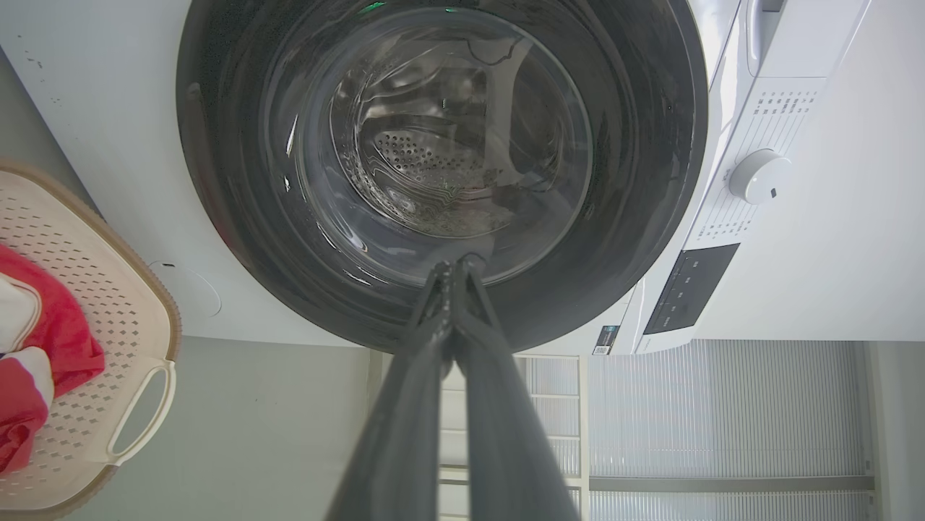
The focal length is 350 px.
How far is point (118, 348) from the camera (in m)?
0.432
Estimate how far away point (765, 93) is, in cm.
33.8
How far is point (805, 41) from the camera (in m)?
0.311
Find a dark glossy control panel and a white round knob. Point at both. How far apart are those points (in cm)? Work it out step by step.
Dark glossy control panel: pixel (690, 286), depth ~ 48.2 cm
White round knob: pixel (757, 176), depth ~ 37.4 cm
Gap across the image ~ 13.0 cm
Depth gap = 48.2 - 37.4 = 10.8 cm
Straight-line distance = sqrt(gap across the image**2 + depth gap**2) = sqrt(13.0**2 + 10.8**2) = 16.9 cm
